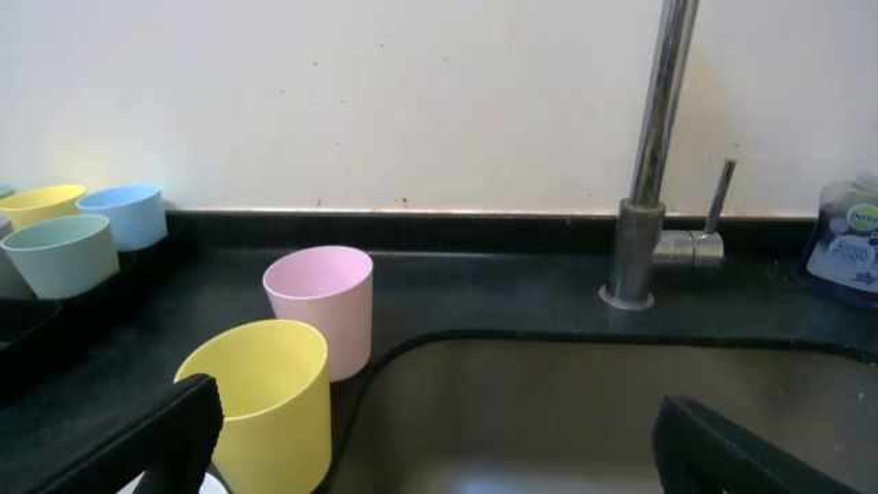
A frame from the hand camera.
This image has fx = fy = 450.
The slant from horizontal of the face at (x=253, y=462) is 88°.
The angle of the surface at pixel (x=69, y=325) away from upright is 2°.
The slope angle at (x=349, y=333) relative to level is 83°.
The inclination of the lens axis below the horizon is 27°.
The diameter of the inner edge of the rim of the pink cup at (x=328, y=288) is 66 mm.
